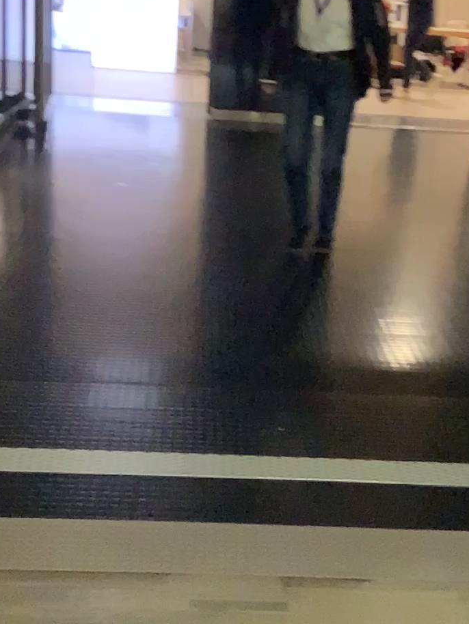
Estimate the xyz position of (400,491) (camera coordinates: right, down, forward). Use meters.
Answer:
(0.52, 0.56, 3.35)

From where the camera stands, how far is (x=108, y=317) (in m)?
4.64

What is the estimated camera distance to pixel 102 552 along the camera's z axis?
2.96 metres

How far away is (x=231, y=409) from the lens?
12.6ft

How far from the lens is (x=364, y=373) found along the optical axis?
4238mm

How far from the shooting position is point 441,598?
2.83 m

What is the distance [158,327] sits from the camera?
4.57 m

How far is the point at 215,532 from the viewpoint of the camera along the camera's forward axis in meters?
3.11

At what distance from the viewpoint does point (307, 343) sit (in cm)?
453

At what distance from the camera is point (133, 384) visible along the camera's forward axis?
4.01 meters
